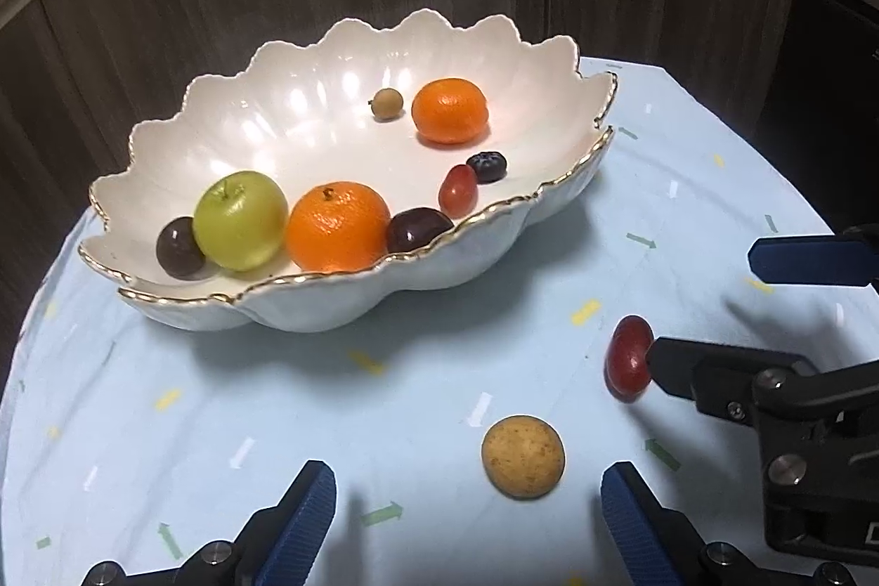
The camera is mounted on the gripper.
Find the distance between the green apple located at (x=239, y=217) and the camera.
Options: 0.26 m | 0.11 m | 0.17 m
0.17 m
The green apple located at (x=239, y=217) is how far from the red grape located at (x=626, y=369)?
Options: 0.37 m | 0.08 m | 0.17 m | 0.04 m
0.17 m
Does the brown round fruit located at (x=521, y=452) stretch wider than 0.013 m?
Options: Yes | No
Yes
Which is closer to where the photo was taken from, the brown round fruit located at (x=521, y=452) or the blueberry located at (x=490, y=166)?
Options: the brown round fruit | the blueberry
the brown round fruit
